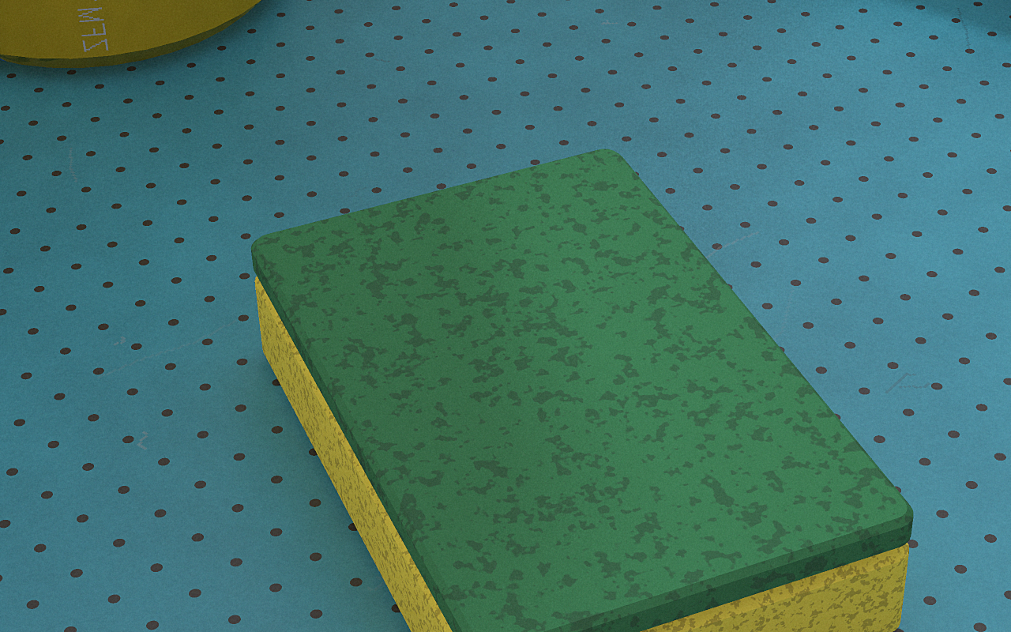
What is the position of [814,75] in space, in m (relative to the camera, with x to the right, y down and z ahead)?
(0.064, -0.050, 0.460)

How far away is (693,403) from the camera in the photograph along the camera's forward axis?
1.120 ft

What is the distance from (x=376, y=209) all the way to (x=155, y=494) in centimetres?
6.2

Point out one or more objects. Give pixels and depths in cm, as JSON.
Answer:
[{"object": "sponge", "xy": [571, 418], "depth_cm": 33.9}]

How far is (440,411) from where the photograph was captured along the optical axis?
341 millimetres

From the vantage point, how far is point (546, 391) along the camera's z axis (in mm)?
344

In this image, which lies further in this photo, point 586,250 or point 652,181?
point 652,181

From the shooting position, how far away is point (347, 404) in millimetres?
343

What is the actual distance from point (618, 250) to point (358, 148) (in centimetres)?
8.8

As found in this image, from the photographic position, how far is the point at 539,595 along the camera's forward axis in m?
0.310

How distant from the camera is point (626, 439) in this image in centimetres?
33.5

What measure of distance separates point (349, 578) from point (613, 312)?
0.060 m

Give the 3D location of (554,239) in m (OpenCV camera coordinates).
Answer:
(0.008, -0.013, 0.375)

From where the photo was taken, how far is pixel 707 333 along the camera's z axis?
355 millimetres

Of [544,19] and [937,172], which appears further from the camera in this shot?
[544,19]

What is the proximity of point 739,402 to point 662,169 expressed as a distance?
103 mm

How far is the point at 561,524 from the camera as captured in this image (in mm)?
321

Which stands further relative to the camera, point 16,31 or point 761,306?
point 16,31
